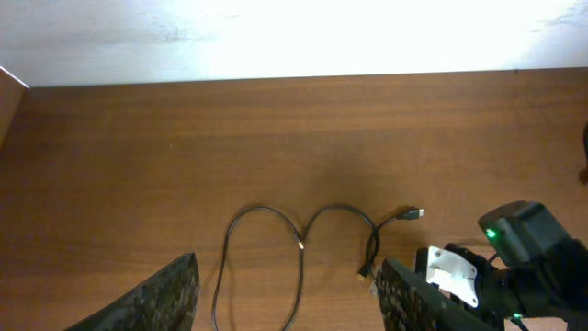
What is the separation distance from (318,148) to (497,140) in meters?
0.388

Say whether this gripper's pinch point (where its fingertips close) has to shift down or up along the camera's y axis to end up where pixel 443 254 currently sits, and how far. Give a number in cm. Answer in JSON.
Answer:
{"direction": "down", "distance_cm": 8.4}

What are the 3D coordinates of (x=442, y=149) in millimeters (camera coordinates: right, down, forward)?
(314, -36, 632)

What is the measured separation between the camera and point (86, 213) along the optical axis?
0.583 m

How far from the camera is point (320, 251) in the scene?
0.549 m

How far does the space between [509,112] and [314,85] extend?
444 millimetres

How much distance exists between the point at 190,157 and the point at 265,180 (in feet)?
0.559

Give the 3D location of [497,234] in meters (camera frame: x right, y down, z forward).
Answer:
(0.227, 0.077, 0.330)

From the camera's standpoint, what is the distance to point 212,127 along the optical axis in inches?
25.98

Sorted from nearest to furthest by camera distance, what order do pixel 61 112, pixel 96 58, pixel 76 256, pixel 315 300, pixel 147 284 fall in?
pixel 147 284 → pixel 315 300 → pixel 76 256 → pixel 96 58 → pixel 61 112

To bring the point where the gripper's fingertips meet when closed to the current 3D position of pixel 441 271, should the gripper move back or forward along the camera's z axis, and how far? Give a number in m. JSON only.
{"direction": "forward", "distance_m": 0.288}

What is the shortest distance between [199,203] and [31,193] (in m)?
0.349

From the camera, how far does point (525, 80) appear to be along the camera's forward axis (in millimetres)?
703

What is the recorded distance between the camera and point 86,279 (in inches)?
20.99

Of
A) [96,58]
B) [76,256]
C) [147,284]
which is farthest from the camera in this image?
[96,58]

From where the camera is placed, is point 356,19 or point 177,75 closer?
point 356,19

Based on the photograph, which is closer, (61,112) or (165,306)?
(165,306)

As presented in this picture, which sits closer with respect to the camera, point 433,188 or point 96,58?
point 433,188

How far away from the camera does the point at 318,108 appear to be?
677 millimetres

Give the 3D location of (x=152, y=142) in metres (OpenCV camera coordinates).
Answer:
(-0.310, -0.053, 0.647)

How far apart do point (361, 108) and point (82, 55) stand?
2.018ft

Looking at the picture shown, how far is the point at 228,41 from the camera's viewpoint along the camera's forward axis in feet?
2.007

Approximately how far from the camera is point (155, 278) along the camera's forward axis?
74mm

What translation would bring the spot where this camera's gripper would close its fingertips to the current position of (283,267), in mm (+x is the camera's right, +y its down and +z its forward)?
(-19, 148, 443)

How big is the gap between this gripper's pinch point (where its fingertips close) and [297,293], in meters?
0.465

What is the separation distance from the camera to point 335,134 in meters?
0.648

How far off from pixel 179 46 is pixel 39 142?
1.243 ft
